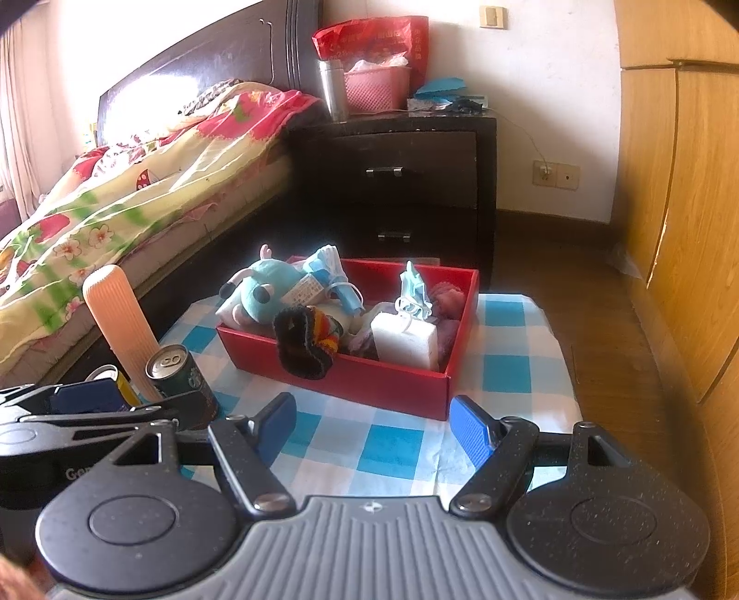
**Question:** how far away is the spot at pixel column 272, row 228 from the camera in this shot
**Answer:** 83.4 cm.

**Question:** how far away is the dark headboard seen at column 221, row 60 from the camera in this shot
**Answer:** 93.3 cm.

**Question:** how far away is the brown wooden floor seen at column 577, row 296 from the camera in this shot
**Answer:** 86.4 cm.

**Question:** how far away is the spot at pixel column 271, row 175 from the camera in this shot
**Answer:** 80.0 cm.

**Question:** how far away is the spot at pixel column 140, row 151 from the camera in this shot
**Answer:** 89.0 cm.

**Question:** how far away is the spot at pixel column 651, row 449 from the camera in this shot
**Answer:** 47.3 cm.

